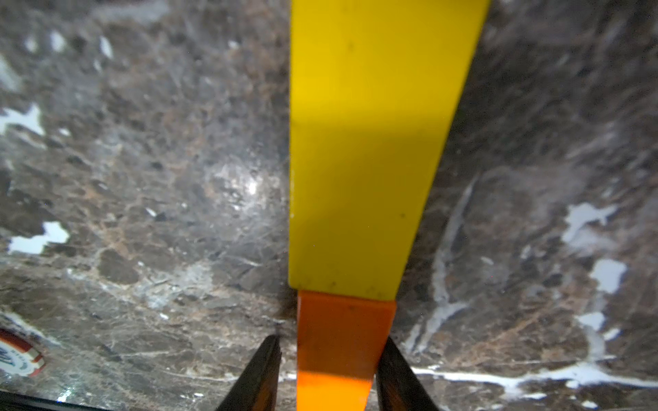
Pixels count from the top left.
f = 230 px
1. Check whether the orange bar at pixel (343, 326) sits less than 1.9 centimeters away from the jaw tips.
no
